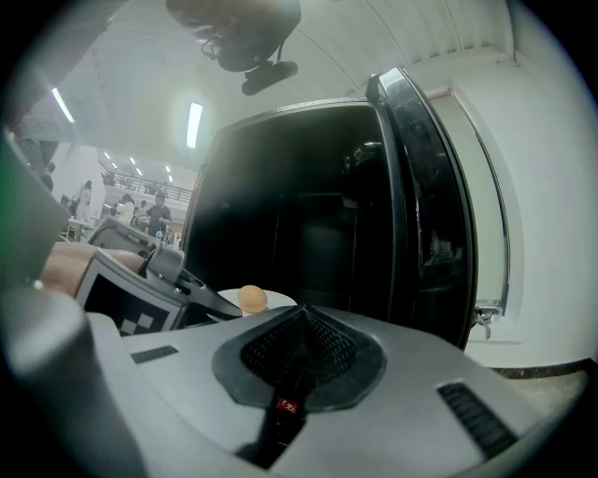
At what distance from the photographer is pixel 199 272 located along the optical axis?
23.3 cm

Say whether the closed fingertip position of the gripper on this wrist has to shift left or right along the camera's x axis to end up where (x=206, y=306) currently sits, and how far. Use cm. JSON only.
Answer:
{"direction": "left", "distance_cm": 10.0}

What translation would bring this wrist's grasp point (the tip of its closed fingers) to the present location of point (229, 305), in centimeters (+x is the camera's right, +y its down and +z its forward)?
(-8.5, 3.4, 5.0)

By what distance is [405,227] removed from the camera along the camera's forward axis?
0.414ft

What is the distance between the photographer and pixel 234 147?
0.264 meters

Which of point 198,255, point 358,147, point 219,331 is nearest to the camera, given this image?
point 219,331

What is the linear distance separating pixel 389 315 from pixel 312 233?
0.360 m

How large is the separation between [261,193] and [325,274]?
1.044 ft

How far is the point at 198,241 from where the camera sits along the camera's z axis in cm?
23.2

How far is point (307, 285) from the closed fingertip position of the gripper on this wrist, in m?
0.349

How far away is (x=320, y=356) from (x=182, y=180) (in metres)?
4.694

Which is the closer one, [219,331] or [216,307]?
[219,331]

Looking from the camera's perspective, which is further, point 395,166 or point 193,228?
point 193,228

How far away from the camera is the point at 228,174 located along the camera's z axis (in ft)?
0.921

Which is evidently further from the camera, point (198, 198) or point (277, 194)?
point (277, 194)

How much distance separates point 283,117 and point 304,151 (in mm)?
85

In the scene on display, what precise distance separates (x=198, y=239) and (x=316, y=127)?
0.979 ft

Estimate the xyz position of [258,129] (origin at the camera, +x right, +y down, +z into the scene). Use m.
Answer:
(-0.086, -0.211, 0.229)

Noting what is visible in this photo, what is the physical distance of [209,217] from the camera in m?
0.251

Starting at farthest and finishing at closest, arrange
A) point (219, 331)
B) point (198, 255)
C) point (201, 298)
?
point (198, 255), point (201, 298), point (219, 331)

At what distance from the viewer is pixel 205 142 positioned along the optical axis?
2246 millimetres

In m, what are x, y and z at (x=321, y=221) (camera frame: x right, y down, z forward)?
(0.064, -0.051, 0.460)

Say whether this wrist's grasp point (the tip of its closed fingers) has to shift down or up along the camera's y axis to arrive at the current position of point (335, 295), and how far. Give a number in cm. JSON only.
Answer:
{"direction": "down", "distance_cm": 12.6}

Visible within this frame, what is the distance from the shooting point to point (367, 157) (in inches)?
7.48

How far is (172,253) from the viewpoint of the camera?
0.106m

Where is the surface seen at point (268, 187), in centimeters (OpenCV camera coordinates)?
(-10.9, -16.2, 43.5)

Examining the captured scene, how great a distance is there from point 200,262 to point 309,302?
33.2 cm
